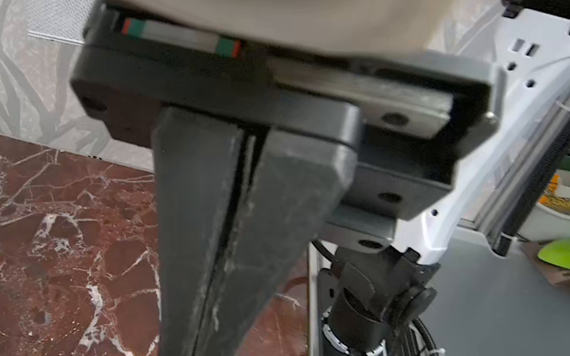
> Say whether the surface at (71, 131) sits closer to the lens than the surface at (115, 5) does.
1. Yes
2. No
2
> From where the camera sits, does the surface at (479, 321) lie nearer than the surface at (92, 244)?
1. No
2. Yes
1
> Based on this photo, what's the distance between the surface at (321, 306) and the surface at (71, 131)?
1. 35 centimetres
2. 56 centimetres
2
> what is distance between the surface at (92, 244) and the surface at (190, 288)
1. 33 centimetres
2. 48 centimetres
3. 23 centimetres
2
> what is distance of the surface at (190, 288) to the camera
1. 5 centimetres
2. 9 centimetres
2
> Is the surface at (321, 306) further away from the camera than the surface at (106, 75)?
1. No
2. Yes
2
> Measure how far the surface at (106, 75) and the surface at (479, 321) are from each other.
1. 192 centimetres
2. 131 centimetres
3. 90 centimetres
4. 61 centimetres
4
